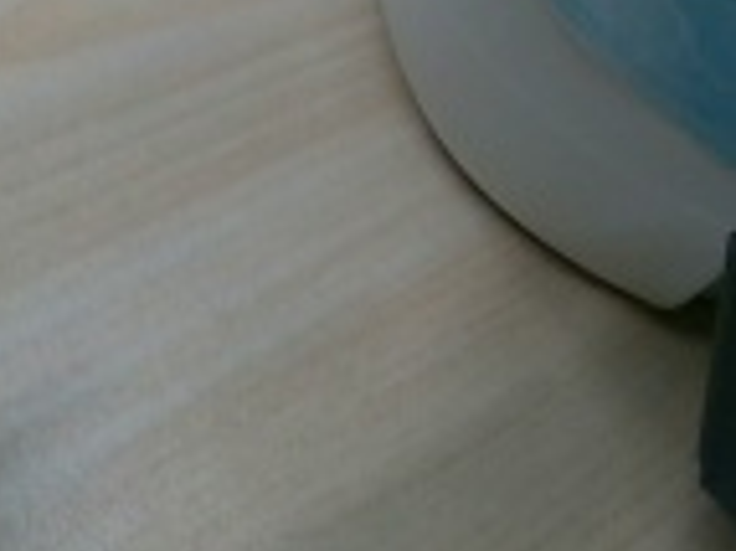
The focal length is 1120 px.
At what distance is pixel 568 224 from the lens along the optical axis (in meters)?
0.136

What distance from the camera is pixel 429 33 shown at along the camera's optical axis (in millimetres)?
140

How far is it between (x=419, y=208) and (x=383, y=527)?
0.041m

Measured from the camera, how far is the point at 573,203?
0.134 metres

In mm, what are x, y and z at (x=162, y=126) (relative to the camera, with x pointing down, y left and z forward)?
(-19, 26, 136)

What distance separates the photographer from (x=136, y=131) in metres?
0.135

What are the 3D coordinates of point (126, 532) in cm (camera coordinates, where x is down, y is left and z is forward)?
(2.6, 2.4, 11.1)

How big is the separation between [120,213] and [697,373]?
71 millimetres

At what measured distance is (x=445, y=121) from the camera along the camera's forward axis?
14.2 centimetres

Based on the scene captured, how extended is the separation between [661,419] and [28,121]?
82mm

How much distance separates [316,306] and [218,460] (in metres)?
0.022

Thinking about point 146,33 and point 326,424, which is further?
point 146,33

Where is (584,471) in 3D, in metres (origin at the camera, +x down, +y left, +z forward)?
(0.021, -0.023, 0.128)

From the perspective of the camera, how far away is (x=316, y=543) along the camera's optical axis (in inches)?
4.55

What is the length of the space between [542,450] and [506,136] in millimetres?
37

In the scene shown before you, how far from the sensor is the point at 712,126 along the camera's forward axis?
0.113 metres

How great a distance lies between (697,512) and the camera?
0.422 ft

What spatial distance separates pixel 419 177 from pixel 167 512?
54 millimetres

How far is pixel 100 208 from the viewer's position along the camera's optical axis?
5.04 inches
